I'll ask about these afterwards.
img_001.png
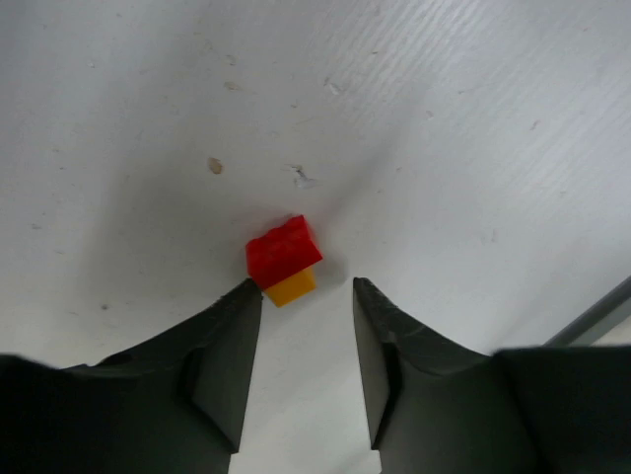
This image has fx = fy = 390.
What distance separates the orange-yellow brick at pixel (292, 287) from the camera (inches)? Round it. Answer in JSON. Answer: {"result_in": 5}
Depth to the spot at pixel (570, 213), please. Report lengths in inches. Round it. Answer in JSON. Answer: {"result_in": 6}
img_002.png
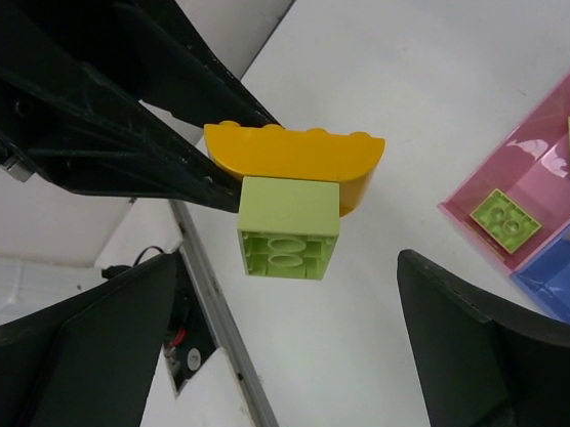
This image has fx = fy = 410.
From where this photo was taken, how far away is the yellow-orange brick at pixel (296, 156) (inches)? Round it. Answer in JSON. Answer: {"result_in": 5}
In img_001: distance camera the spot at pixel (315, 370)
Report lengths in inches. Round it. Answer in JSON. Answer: {"result_in": 7}
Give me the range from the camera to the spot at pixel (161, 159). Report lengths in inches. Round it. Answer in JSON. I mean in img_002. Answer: {"result_in": 5}
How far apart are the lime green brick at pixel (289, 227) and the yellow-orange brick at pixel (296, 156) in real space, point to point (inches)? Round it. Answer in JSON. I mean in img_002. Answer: {"result_in": 1}
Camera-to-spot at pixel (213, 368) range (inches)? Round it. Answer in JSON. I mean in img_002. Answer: {"result_in": 22}
